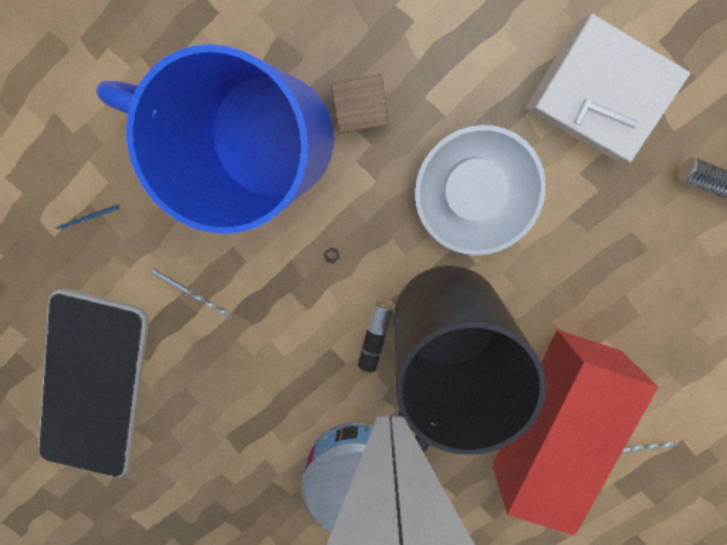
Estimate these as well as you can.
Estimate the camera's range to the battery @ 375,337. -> Maybe 0.358 m.
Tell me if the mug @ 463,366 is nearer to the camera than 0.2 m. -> no
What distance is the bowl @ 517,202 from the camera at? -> Estimated at 0.334 m.
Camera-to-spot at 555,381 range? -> Maybe 0.342 m.
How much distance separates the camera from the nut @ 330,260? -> Roughly 0.355 m from the viewpoint.
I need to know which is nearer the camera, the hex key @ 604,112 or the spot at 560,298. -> Looks like the hex key @ 604,112.
